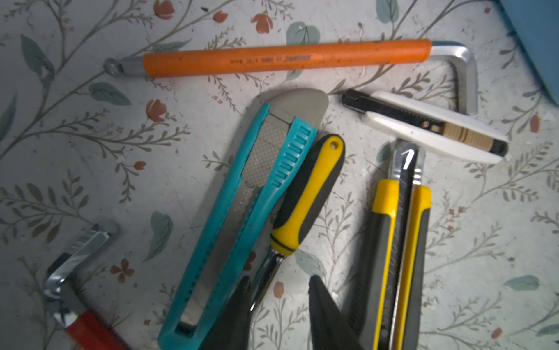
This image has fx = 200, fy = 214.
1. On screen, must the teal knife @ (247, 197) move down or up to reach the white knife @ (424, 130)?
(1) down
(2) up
2
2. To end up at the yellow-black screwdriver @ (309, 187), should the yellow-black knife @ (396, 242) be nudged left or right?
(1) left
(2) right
1
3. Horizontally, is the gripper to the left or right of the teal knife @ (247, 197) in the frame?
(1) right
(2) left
1
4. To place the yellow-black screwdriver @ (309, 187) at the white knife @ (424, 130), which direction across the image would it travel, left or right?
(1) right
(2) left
1
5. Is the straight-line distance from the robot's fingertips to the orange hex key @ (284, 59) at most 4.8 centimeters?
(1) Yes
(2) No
2
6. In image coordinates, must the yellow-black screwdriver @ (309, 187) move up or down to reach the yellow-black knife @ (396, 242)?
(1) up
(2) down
2
